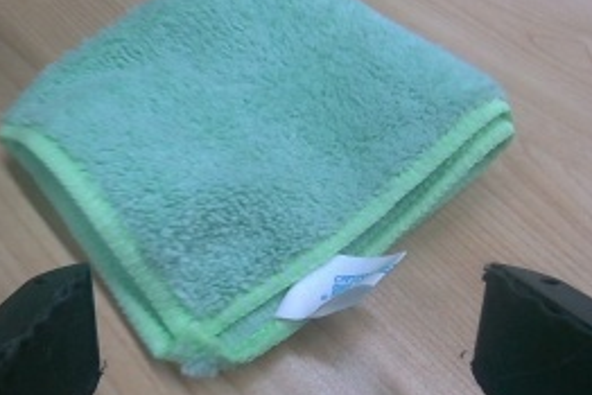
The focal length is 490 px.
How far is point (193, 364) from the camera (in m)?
0.131
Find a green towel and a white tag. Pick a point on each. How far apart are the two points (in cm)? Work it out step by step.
Green towel: pixel (249, 134), depth: about 14.9 cm
White tag: pixel (342, 281), depth: about 12.8 cm
Difference across the image: about 5.0 cm
Depth difference = 14.9 - 12.8 = 2.1 cm
Straight-line distance = sqrt(difference across the image^2 + depth difference^2) = sqrt(5.0^2 + 2.1^2) = 5.4 cm
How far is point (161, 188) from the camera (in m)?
0.138
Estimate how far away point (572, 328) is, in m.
0.072
